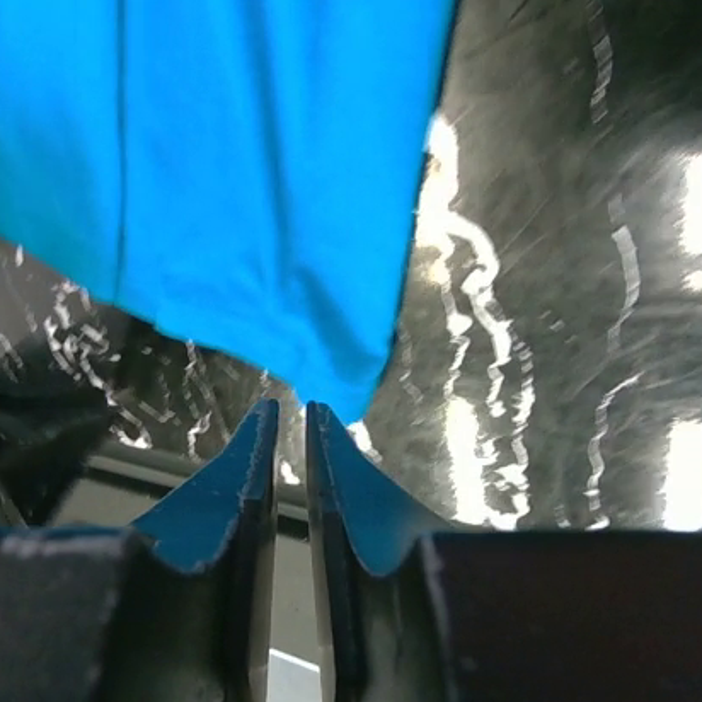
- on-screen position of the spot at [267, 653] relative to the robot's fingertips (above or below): Below.
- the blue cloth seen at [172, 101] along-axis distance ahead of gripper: 13.3 centimeters.
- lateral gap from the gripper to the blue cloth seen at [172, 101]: 4.2 centimeters left.
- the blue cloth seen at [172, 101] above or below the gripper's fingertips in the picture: Above.
